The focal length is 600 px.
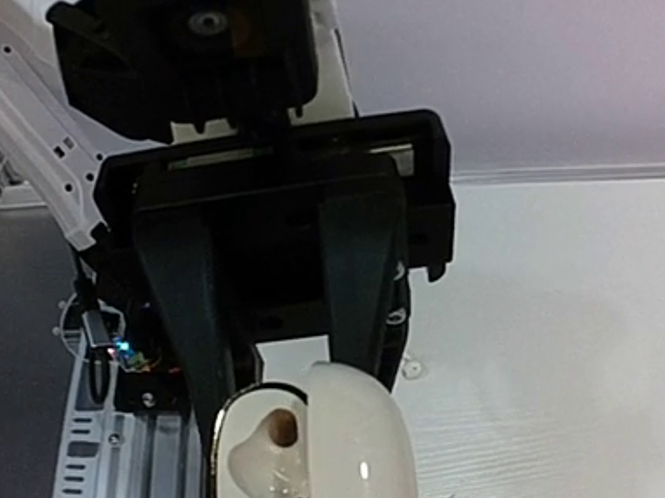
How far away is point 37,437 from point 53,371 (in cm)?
6.8

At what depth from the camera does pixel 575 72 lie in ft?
2.00

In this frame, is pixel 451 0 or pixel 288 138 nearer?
pixel 288 138

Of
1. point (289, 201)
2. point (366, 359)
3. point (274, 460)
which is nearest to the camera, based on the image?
point (274, 460)

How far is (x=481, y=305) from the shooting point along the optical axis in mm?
545

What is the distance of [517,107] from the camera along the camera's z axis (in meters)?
0.65

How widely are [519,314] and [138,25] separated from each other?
497mm

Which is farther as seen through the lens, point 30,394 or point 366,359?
point 30,394

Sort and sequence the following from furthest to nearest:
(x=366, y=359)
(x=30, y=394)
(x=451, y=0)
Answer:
(x=451, y=0)
(x=30, y=394)
(x=366, y=359)

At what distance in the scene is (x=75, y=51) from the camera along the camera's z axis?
0.24 metres

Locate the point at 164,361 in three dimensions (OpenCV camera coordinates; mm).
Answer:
(-145, 97, 495)

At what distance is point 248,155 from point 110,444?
1.309ft

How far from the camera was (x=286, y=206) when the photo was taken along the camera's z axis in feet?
0.49

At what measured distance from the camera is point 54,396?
495mm

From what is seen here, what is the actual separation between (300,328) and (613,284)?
18.35 inches

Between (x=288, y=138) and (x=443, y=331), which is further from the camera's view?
(x=443, y=331)

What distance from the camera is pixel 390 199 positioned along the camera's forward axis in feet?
0.47

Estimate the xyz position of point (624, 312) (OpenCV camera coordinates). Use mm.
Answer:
(283, 64, 529)

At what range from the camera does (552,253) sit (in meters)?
0.58

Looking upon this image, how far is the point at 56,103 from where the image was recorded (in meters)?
0.39

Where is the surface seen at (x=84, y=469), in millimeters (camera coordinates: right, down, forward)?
(-211, 188, 452)

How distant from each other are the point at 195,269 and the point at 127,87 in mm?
139

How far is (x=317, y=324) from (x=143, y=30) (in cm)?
11.2
